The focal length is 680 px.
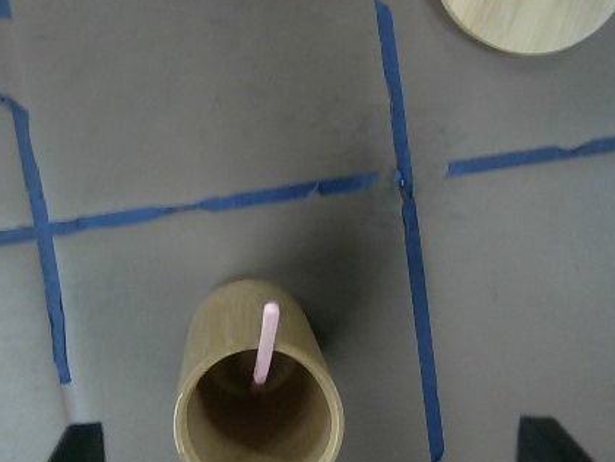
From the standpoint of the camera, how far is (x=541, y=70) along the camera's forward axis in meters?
0.44

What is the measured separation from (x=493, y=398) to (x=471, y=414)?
0.060ft

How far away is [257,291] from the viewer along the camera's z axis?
0.41 metres

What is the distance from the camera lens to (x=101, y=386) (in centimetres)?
44.3

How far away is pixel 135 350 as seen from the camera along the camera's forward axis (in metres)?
0.44

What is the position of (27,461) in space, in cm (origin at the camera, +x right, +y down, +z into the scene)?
(-18.6, 15.3, 44.7)

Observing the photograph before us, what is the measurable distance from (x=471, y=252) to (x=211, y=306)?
0.17 m

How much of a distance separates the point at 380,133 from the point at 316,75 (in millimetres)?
56

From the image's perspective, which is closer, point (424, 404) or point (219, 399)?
point (219, 399)

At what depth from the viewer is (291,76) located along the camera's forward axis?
422 mm

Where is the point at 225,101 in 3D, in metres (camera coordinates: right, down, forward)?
(-0.052, -0.082, 0.421)

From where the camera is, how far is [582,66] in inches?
17.31

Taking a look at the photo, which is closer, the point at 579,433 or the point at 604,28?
the point at 604,28

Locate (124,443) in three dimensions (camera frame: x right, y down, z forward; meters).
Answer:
(-0.121, 0.141, 0.451)

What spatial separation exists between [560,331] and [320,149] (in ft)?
0.66

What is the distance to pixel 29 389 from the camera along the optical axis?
0.44 metres

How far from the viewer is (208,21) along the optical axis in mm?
412

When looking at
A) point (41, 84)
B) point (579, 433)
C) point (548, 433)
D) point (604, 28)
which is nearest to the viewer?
point (548, 433)

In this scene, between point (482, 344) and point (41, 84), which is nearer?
point (41, 84)

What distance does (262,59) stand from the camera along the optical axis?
0.42 m

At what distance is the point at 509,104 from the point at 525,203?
0.07 m

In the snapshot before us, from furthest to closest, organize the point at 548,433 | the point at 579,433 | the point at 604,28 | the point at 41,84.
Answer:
the point at 579,433 > the point at 604,28 > the point at 41,84 > the point at 548,433

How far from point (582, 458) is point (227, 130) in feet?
1.07
